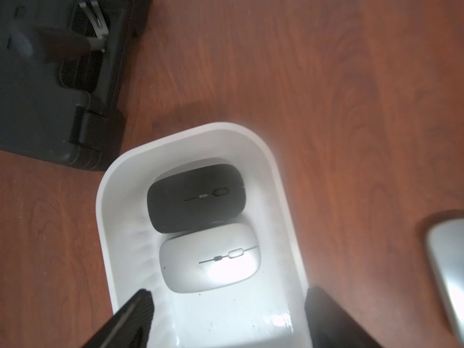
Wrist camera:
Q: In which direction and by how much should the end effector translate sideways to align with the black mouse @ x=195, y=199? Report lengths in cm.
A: 4 centimeters to the left
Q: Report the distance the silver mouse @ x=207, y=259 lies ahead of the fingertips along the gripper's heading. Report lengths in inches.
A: 3 inches
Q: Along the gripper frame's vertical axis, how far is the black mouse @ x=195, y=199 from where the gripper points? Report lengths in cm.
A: 2 centimeters down
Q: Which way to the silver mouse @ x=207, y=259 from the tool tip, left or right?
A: left
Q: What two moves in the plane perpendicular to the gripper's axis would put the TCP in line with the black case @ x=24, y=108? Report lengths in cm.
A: 21 centimeters to the left, 6 centimeters up
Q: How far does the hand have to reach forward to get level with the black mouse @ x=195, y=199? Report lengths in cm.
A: 11 centimeters
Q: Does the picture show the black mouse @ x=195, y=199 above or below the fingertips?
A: above
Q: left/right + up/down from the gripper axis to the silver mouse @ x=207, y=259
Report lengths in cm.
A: 2 centimeters to the left, 7 centimeters down
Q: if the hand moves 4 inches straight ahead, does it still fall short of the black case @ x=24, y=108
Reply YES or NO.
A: YES
